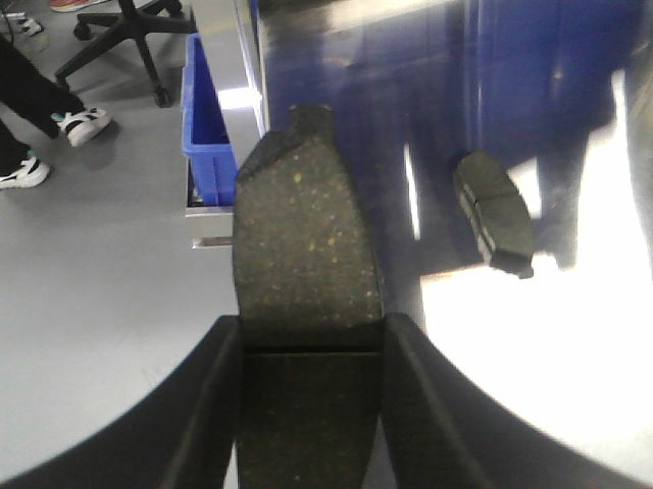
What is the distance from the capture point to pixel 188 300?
1.277 metres

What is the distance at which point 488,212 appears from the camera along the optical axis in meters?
0.361

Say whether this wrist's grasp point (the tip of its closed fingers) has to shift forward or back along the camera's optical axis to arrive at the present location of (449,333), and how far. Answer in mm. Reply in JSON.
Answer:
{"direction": "forward", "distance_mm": 203}

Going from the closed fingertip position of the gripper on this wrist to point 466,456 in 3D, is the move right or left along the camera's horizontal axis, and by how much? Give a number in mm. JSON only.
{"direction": "right", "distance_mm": 20}

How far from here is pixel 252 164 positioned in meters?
0.122

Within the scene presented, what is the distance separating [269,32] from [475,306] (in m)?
0.370

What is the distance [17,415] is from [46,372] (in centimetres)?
10.4

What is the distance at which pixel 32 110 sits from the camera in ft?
5.127

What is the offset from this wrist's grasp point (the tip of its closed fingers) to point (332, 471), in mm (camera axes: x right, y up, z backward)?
(4, -31, -3)

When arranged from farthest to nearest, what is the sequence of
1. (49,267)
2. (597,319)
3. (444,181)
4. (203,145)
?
(49,267) > (203,145) > (444,181) > (597,319)

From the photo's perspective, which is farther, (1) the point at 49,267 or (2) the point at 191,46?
(1) the point at 49,267

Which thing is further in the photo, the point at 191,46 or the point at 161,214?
the point at 161,214

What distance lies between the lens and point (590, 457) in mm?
279

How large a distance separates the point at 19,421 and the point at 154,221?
58.1 cm

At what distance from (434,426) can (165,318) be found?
49.18 inches

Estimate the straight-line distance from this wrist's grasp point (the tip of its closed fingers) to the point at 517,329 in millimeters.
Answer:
244

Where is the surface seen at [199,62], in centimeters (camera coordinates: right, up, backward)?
(-23.1, 32.2, -101.6)

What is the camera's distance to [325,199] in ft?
0.384

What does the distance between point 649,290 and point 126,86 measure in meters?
1.827

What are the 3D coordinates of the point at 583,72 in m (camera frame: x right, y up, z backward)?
(0.245, 0.137, -0.462)

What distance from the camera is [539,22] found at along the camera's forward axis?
20.29 inches

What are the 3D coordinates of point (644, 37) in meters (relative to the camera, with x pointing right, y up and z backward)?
(0.319, 0.179, -0.488)

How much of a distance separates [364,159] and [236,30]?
29.1cm

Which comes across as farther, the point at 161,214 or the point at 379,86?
the point at 161,214

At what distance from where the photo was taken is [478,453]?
0.067 meters

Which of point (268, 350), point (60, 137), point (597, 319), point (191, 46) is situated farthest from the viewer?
point (60, 137)

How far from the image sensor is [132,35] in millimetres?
1750
